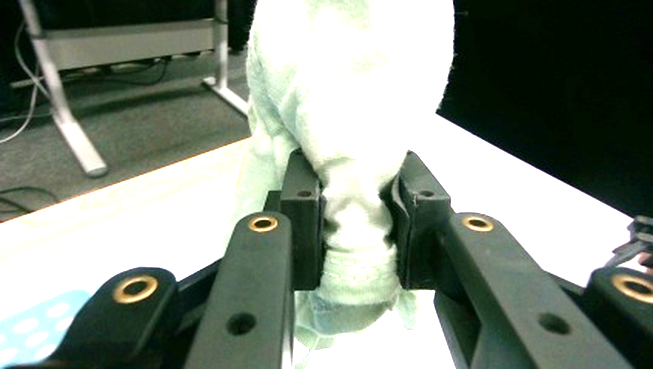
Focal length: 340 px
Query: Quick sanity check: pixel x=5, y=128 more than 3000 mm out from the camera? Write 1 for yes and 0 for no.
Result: 0
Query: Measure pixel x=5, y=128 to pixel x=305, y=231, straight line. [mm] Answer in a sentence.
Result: The distance separating pixel x=5, y=128 and pixel x=305, y=231 is roughly 1965 mm.
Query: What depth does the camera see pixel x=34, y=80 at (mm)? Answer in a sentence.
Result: Pixel x=34, y=80 sits 1413 mm from the camera.
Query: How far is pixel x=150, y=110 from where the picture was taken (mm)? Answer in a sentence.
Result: The depth of pixel x=150, y=110 is 1728 mm.
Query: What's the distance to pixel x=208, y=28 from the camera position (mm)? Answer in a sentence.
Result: Relative to the camera, pixel x=208, y=28 sits at a depth of 1742 mm.
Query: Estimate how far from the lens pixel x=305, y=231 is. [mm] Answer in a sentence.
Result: The image puts pixel x=305, y=231 at a depth of 82 mm.
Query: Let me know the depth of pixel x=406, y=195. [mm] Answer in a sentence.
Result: The distance from the camera to pixel x=406, y=195 is 85 mm.
